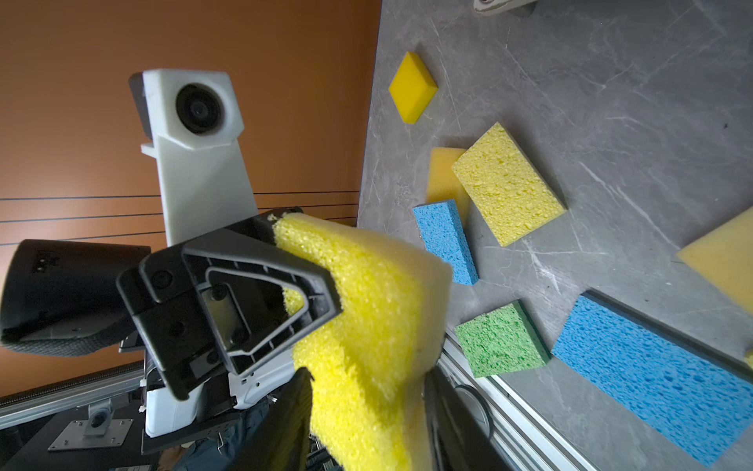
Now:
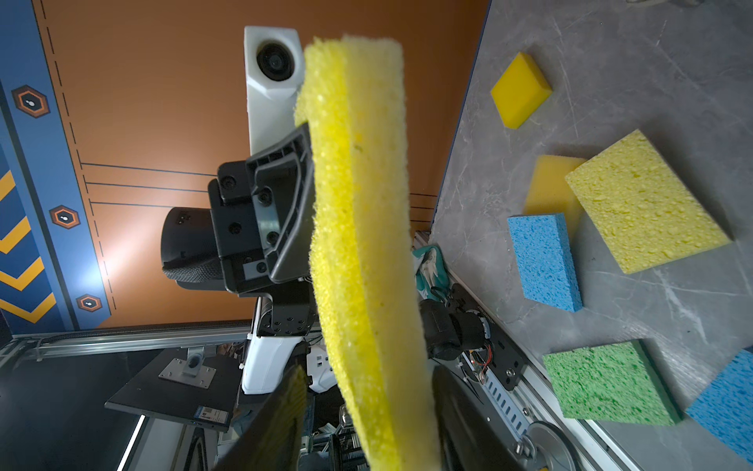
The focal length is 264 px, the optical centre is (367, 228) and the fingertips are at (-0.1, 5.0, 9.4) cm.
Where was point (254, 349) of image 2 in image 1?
[153, 394]
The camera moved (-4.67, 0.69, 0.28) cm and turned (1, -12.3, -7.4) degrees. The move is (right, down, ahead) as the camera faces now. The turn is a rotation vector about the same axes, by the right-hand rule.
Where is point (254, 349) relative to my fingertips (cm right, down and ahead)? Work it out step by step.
In image 1: (153, 394)
Lens distortion: small
With the camera's turn undone = (153, 394) rotated by (-1, 12.3, 7.4) degrees = (216, 355)
Shift in x = 216 - 254 = -38 px
Pixels from centre = 216 - 367 = -151 px
Depth = (focal length · move right - pixels from centre · move ahead) / shift = (264 · (-4.67) - (-151) · 0.28) / (-38) = (-1232.88 - (-42.28)) / (-38) = -1190.6 / (-38) = 31.3 cm
Right of the camera ≈ -13.4 cm
Down from the camera ≈ 13.5 cm
Offset = (right, down, depth) - fingertips = (-13.4, 13.5, 31.3) - (-0.1, 5.0, 9.4) = (-13.3, 8.5, 21.9) cm
Between the fingers? no
